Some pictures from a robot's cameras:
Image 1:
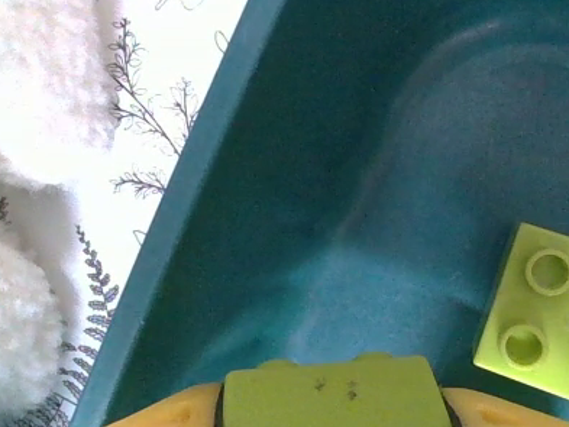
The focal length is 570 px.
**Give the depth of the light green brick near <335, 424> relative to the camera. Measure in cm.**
7.7

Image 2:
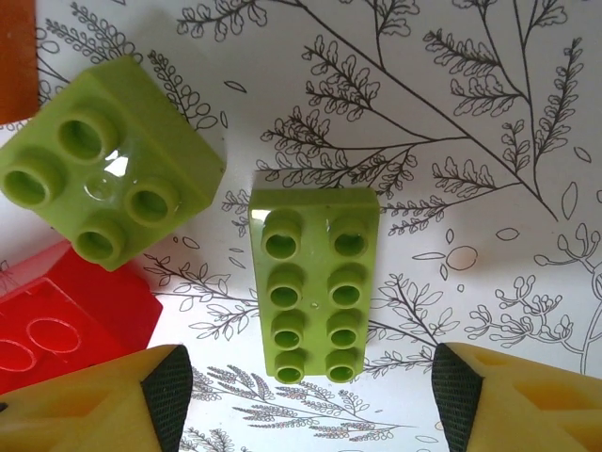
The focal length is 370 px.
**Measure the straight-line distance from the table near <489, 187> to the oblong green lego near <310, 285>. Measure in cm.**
5.3

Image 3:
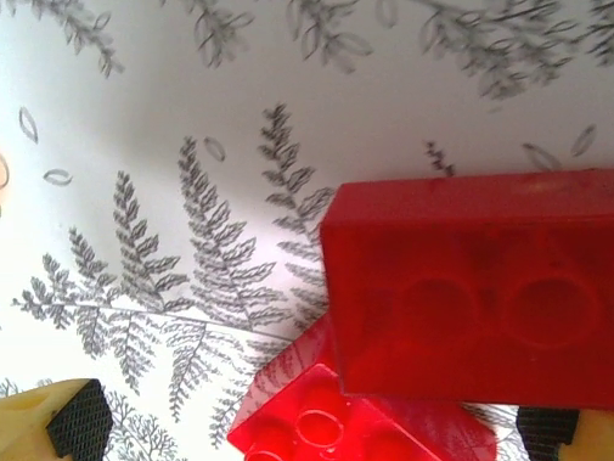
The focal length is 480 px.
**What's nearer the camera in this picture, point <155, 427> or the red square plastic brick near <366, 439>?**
red square plastic brick near <366, 439>

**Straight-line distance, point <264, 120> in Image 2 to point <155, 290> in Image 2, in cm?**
6.3

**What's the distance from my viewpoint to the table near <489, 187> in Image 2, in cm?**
9.4

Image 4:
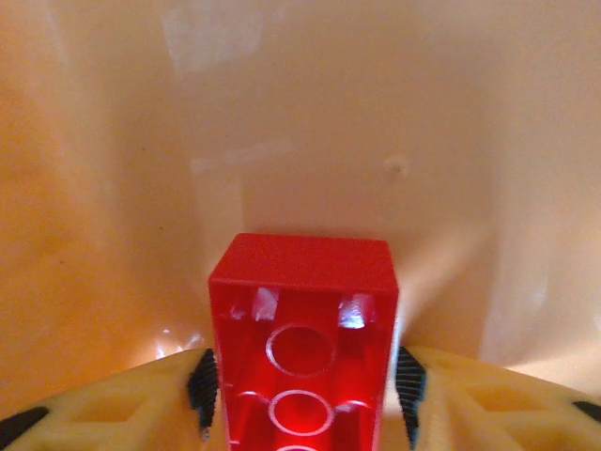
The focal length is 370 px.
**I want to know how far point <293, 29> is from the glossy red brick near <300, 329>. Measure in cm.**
5.6

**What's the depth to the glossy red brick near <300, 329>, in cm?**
7.1

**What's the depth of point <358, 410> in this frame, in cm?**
7.7

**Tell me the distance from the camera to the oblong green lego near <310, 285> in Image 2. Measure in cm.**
9.8

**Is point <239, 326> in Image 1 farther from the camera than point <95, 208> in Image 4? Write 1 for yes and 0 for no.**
1

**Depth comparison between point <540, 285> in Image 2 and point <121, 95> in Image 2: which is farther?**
point <540, 285> in Image 2

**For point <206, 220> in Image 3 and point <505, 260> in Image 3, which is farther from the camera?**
point <206, 220> in Image 3

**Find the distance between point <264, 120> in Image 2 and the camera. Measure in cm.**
8.4

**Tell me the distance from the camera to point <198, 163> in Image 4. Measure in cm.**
7.7

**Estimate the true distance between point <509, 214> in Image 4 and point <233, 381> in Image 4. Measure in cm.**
6.7

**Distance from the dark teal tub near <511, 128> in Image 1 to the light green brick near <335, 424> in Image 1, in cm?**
8.6

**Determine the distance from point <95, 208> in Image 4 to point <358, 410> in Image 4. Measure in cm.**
7.4

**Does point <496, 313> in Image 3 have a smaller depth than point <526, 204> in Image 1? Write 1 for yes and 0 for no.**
1

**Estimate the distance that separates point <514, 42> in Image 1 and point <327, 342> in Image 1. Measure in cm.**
8.6

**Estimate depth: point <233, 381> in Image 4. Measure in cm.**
7.5

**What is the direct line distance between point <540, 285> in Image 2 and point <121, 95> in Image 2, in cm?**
12.3

